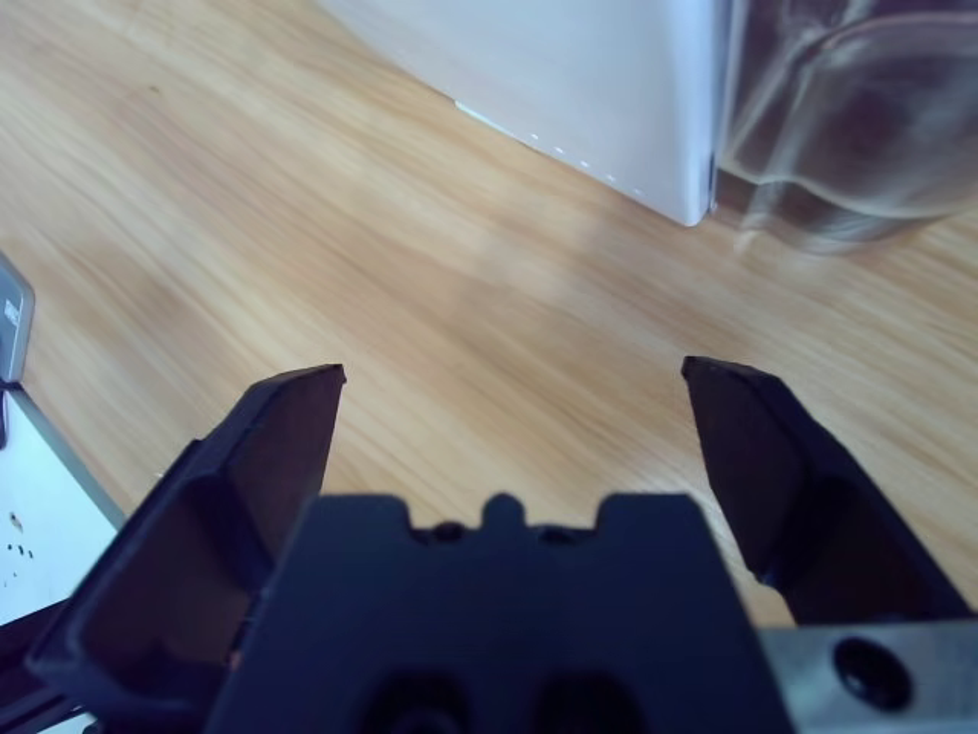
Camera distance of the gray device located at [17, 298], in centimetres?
38.4

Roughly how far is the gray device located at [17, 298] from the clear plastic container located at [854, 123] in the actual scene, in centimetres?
57.6

